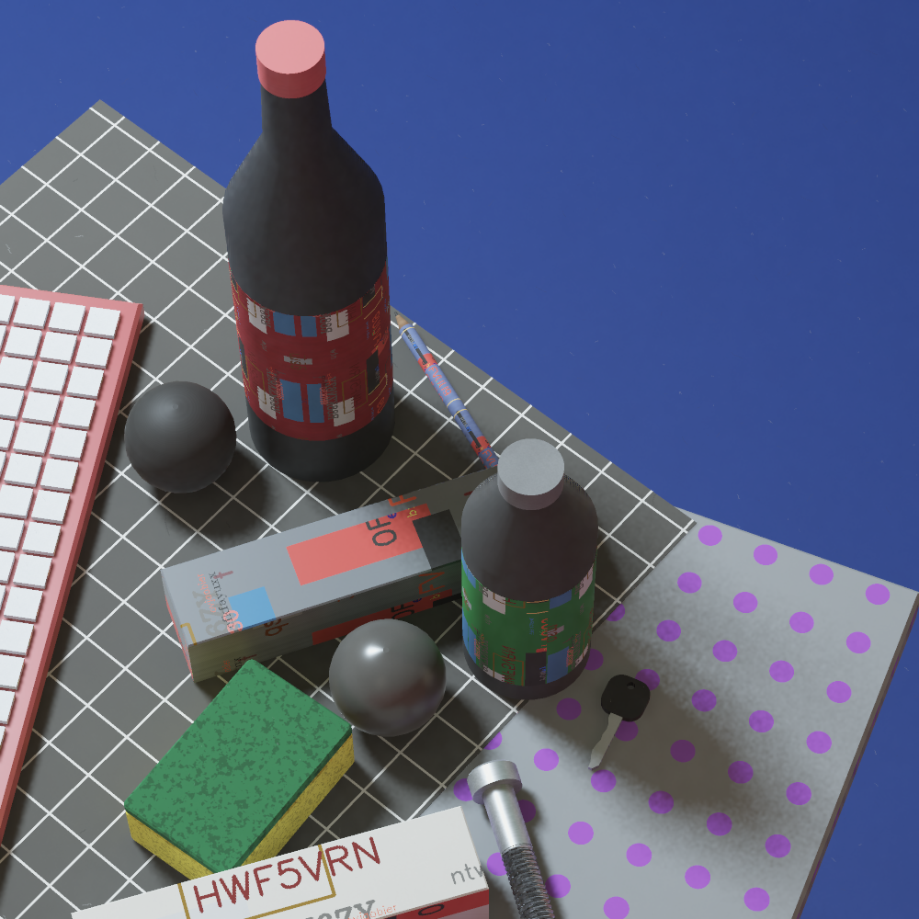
**Question:** If I'm looking through this camera, how far away is the bolt at [511, 834]? Tell me briefly.
**Answer:** The depth of the bolt at [511, 834] is 1.42 metres.

**Question:** How far does the camera sit from the pen at [447, 393]? Use a full sentence.
**Answer:** The pen at [447, 393] appears at a camera distance of 1.56 metres.

**Question:** Camera-to-pixel [291, 308] range? Tell me briefly.
**Answer:** Pixel [291, 308] has a depth from the camera of 1.41 metres.

**Question:** Camera-to-sponge at [240, 777] range? Use a full sentence.
**Answer:** The distance from the camera to the sponge at [240, 777] is 1.41 metres.

**Question:** So how far away from us is pixel [10, 515] in this picture? Use a full sentence.
**Answer:** Relative to the camera, pixel [10, 515] sits at a depth of 1.52 metres.

**Question:** Work out how far pixel [372, 595] is from the pen at [447, 393]. Use a full sentence.
**Answer:** The segment joining pixel [372, 595] and the pen at [447, 393] has a length of 0.14 metres.

**Question:** Let me know the depth of pixel [723, 541]. Tell me briefly.
**Answer:** The camera sees pixel [723, 541] at a depth of 1.52 metres.

